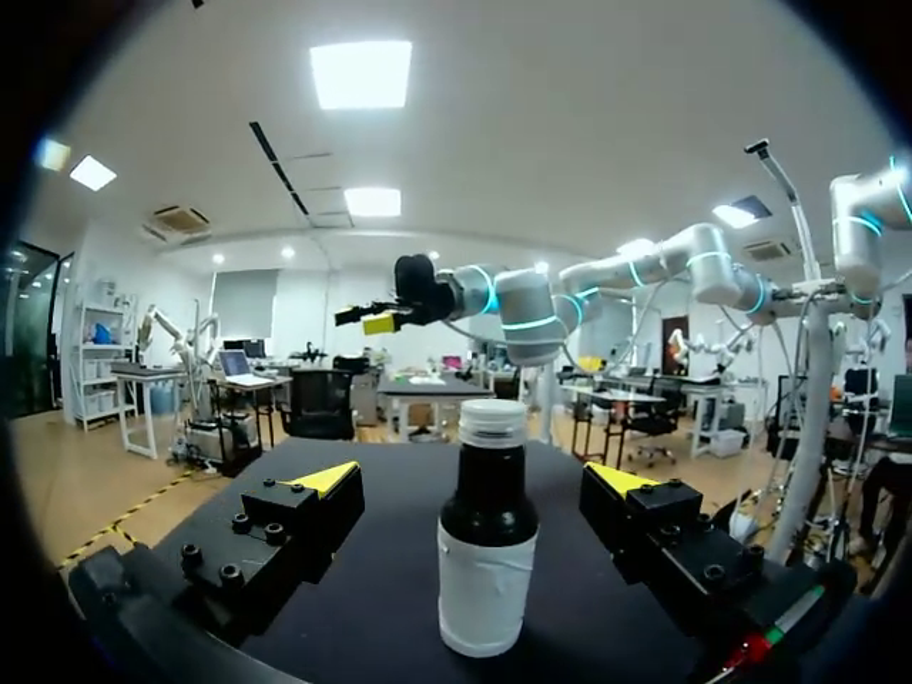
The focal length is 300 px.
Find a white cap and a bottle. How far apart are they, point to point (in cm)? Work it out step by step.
White cap: pixel (492, 423), depth ≈ 14.7 cm
Bottle: pixel (489, 520), depth ≈ 13.6 cm
Difference across the image ≈ 5.0 cm
Depth difference = 14.7 − 13.6 = 1.1 cm
Distance = √(difference across the image² + depth difference²) = √(5.0² + 1.1²) = 5.1 cm
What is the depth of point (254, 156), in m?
1.314
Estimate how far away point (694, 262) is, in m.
0.487
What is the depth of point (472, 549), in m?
0.132
